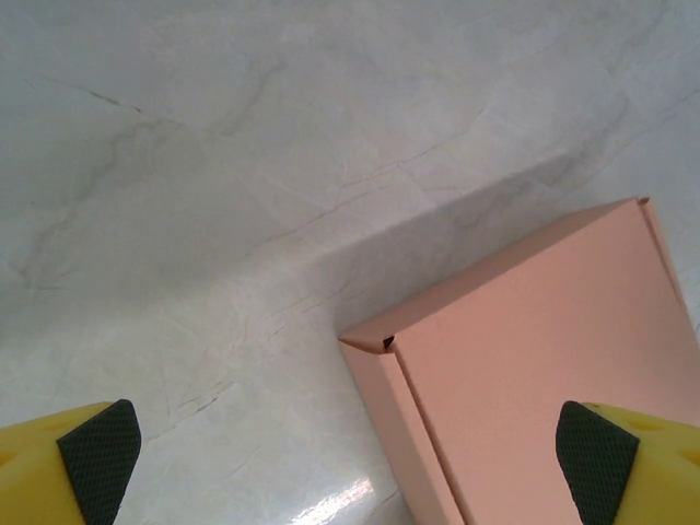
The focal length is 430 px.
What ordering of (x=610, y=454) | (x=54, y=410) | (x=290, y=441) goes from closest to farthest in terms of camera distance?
(x=610, y=454) → (x=54, y=410) → (x=290, y=441)

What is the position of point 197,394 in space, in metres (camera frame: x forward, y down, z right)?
(0.156, 0.048, -0.053)

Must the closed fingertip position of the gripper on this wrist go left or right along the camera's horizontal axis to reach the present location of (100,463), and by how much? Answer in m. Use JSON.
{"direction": "left", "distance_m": 0.046}

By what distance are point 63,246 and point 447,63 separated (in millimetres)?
183

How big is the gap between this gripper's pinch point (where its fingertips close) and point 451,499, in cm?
7.8

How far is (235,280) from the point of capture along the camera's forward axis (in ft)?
0.537

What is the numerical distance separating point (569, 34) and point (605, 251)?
140 millimetres

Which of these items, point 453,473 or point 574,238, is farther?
point 574,238

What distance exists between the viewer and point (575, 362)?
0.170m

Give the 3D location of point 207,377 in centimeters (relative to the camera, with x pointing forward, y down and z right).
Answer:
(15.8, 4.2, -5.0)

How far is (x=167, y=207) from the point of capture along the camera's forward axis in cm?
15.6

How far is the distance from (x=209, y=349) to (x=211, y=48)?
11.5 centimetres

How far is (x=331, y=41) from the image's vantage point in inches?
7.28

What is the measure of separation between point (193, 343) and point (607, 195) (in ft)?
0.776

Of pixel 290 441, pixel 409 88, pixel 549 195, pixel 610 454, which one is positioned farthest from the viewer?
pixel 549 195

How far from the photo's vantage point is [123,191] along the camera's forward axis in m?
0.151

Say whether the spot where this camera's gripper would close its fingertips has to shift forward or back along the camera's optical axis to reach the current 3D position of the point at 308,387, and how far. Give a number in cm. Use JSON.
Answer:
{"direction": "forward", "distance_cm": 7.9}

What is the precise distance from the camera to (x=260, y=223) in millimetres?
169

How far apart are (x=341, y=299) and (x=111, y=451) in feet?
0.358

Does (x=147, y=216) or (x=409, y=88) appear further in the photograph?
(x=409, y=88)

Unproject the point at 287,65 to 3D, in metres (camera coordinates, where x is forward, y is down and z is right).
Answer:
(0.177, -0.082, -0.023)

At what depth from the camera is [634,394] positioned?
0.182m

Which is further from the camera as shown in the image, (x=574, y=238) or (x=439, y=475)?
(x=574, y=238)

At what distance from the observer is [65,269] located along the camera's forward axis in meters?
0.143

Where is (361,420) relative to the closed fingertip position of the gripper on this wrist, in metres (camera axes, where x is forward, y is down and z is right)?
(0.087, 0.031, 0.007)

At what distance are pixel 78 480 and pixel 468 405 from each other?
118 millimetres

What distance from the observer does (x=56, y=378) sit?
14.0cm
